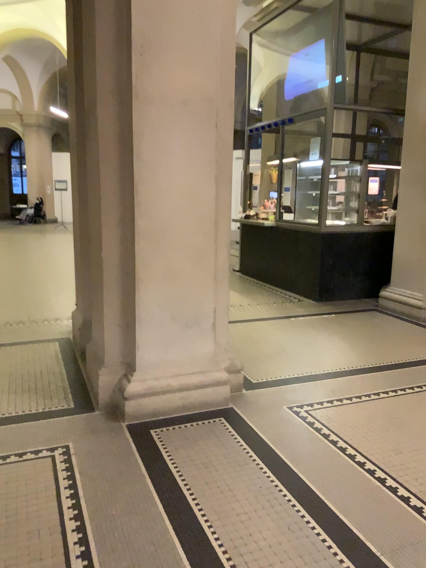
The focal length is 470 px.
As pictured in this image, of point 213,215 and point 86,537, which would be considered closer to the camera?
point 86,537

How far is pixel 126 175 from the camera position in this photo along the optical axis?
2.86 metres

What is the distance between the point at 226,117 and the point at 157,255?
3.31 feet

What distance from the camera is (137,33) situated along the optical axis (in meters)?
2.64

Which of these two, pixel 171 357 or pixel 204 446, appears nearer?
pixel 204 446

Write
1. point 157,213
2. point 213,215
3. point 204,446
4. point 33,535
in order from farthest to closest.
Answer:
point 213,215
point 157,213
point 204,446
point 33,535

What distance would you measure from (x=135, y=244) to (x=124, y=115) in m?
0.76

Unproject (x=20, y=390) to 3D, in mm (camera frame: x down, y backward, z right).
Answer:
(793, -3322, -1351)

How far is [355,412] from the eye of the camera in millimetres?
3062

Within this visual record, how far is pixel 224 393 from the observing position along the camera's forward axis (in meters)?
3.17

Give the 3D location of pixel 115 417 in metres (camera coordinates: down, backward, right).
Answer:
(0.87, -2.96, -0.61)

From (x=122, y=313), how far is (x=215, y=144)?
4.07ft

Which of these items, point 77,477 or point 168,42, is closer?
point 77,477

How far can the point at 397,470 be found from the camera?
2.42 metres

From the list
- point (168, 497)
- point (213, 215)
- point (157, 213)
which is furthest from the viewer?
point (213, 215)

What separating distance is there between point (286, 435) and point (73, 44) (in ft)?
11.0

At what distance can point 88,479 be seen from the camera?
7.60 feet

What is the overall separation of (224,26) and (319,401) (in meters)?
2.53

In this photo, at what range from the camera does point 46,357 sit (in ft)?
13.1

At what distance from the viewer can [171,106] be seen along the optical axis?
9.16 ft

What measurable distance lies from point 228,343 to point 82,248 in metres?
1.42

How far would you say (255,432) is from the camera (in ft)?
9.18

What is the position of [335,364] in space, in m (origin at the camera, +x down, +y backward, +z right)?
(0.72, -3.96, 1.03)
